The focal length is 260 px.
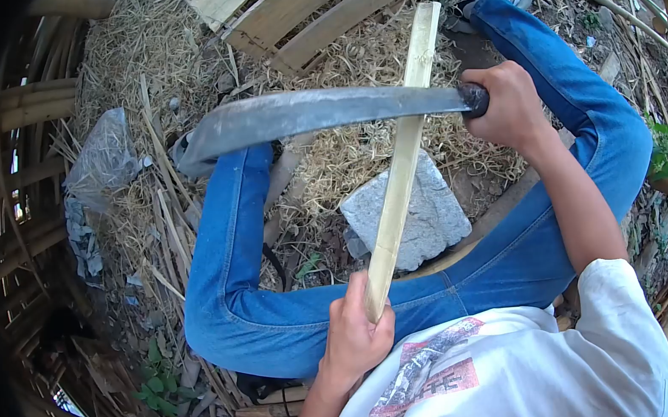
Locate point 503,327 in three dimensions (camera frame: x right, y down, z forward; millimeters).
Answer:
(231, 169, 280)

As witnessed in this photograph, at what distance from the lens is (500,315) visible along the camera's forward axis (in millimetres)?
286

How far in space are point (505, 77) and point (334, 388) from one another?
39.3 cm

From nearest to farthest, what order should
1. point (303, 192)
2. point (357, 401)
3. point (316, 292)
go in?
point (357, 401)
point (316, 292)
point (303, 192)

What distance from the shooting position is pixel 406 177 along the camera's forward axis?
243 millimetres

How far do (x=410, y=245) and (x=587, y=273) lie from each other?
330 millimetres

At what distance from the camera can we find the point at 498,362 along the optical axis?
6.93 inches

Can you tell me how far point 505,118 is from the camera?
20.7 centimetres

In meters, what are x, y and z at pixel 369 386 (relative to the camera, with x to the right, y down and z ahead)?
(0.037, 0.225, 0.272)

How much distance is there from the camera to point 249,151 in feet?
1.572

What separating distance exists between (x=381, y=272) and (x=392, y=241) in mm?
38

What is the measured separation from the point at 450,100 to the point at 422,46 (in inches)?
2.62

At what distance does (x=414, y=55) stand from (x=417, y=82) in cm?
3.3

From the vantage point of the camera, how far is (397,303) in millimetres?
371

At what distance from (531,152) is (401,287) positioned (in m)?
0.287

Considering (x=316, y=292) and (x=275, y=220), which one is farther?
(x=275, y=220)

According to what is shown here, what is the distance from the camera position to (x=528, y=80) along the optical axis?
0.642 feet

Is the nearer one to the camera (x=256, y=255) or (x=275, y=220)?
(x=256, y=255)

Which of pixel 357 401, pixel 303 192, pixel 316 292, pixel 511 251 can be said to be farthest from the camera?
pixel 303 192

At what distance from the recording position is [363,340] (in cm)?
25.2

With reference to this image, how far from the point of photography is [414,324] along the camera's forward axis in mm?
358

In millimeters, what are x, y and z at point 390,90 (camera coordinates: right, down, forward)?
(47, -105, 210)

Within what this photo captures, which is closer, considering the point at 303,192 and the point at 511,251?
the point at 511,251
